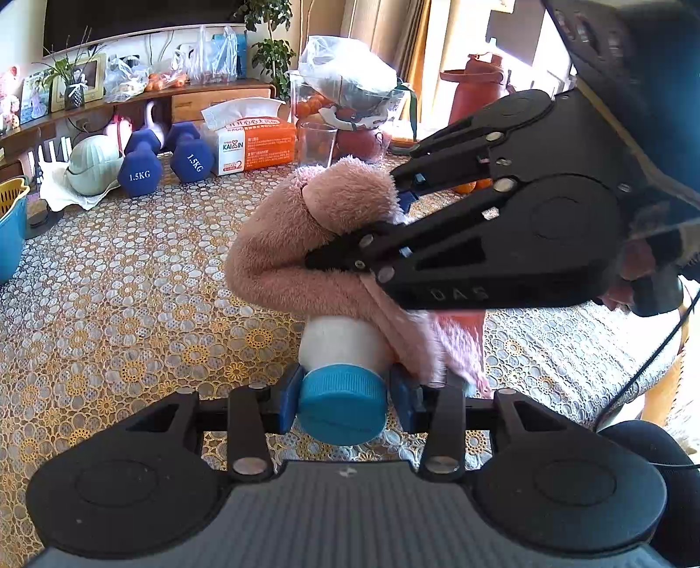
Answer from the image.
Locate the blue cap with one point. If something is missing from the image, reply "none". [341, 403]
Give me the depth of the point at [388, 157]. 61.2 cm
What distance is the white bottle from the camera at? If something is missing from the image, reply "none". 13.4 cm
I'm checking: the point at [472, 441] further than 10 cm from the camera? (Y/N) Y
